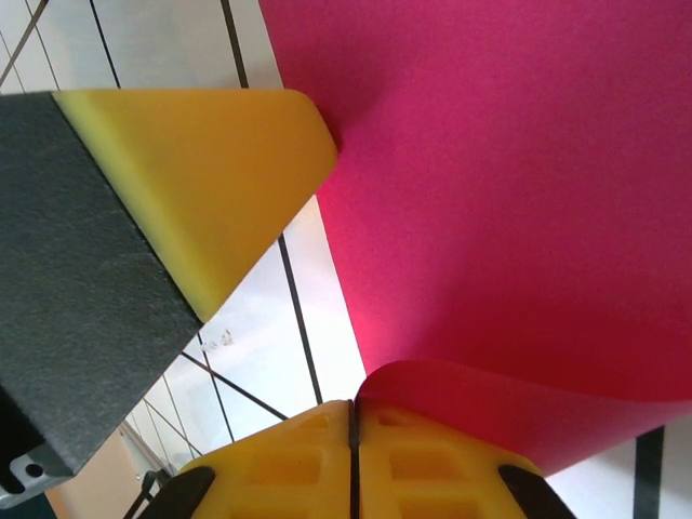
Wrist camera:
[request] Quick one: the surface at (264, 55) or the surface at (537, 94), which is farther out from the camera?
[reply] surface at (264, 55)
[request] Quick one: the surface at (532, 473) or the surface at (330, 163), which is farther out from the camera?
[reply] surface at (330, 163)
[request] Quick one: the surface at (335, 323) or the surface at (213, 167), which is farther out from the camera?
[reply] surface at (335, 323)
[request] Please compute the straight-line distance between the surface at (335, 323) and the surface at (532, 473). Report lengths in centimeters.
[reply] 7.7
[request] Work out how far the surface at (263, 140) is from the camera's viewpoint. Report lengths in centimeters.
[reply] 7.0
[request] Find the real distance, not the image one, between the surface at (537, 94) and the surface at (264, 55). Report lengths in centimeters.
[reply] 7.4
